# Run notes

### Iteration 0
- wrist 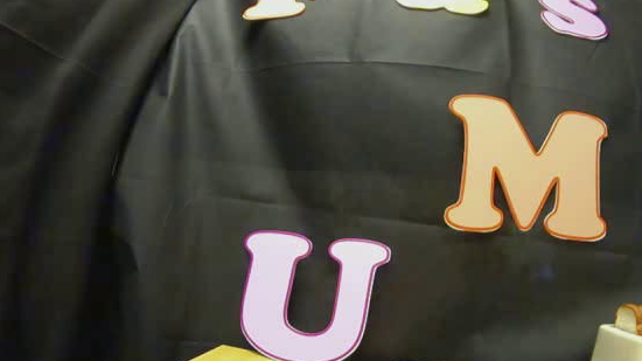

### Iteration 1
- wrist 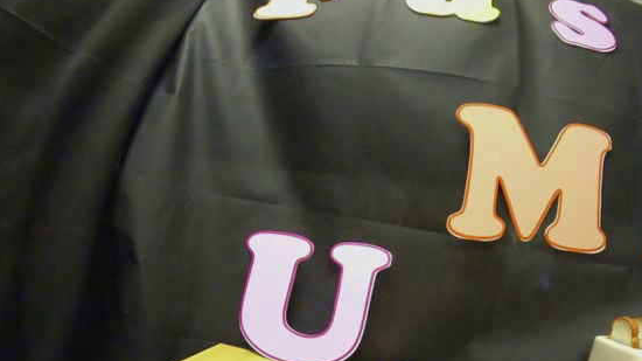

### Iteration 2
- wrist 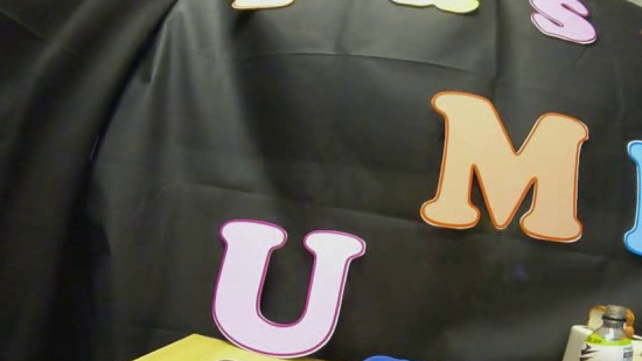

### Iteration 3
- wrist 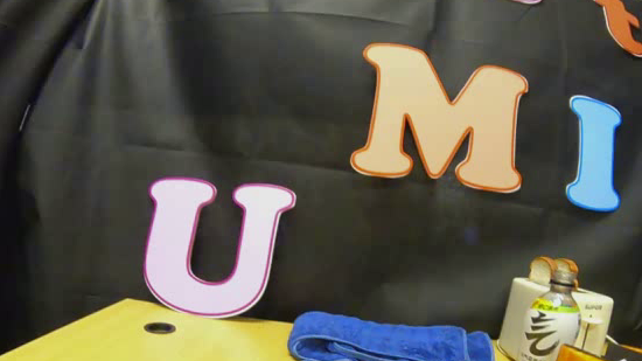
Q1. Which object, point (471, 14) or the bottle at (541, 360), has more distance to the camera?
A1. Point (471, 14)

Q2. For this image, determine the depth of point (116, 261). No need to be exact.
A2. 743 millimetres

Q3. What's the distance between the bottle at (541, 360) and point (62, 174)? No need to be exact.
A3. 944 millimetres

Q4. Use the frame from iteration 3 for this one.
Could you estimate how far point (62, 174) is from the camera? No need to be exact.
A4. 702 millimetres

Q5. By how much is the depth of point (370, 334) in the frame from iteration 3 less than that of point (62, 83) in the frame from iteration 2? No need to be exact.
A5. 95 millimetres

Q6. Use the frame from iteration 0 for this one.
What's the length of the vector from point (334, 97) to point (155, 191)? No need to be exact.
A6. 500 millimetres

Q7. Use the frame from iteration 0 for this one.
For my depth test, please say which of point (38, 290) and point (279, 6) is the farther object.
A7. Point (279, 6)

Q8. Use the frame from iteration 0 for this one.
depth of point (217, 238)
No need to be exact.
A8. 860 millimetres

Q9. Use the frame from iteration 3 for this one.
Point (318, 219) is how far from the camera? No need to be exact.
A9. 793 millimetres

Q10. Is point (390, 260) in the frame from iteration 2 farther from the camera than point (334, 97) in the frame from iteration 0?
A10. No

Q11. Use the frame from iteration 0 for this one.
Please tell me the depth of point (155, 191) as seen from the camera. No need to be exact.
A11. 829 millimetres

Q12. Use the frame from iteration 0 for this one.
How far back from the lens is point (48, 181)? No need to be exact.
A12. 617 millimetres

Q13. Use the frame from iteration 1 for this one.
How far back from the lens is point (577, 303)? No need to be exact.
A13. 657 millimetres

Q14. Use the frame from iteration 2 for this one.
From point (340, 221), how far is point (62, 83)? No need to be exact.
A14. 747 millimetres

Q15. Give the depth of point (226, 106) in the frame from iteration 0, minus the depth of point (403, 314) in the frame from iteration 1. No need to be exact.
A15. 236 millimetres

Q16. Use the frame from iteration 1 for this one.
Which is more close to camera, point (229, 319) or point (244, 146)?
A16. Point (229, 319)

